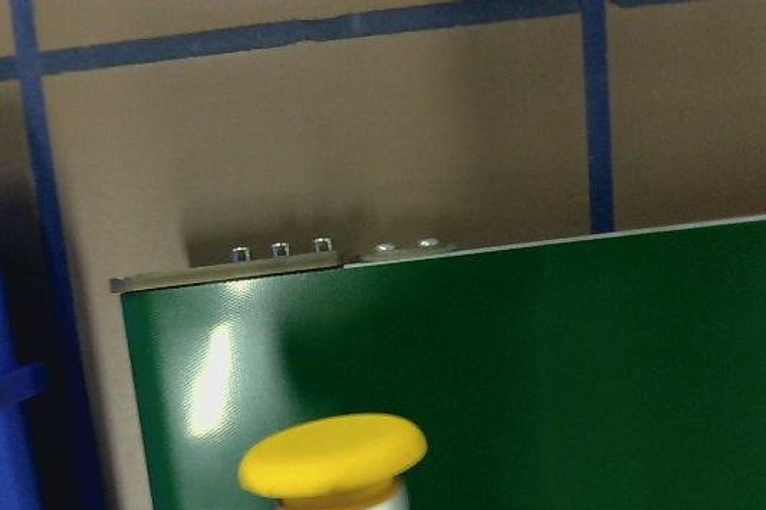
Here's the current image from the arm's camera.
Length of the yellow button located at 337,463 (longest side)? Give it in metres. About 0.042 metres.
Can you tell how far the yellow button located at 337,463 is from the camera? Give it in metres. Looks like 0.139 metres.
